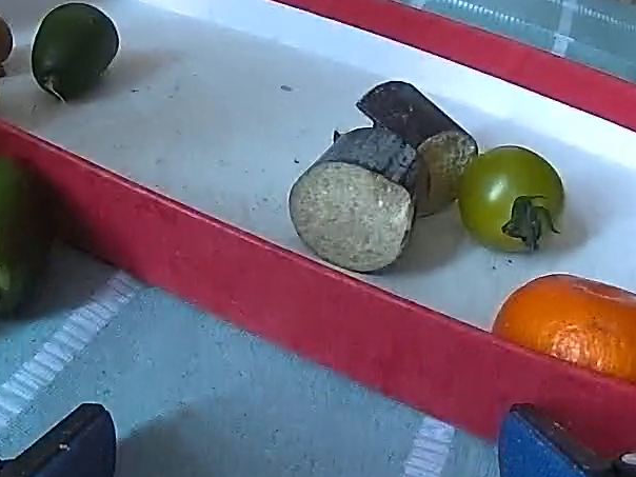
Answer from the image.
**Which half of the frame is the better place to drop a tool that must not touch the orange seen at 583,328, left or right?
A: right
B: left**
B

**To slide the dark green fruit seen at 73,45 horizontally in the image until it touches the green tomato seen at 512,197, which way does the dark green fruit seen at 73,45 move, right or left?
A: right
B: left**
A

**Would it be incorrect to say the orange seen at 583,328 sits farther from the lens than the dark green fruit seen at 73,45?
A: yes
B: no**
A

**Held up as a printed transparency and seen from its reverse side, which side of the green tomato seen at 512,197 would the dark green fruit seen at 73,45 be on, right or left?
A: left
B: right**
B

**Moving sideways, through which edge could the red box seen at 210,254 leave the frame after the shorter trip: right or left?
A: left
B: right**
A

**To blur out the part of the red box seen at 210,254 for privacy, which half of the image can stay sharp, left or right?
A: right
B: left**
A

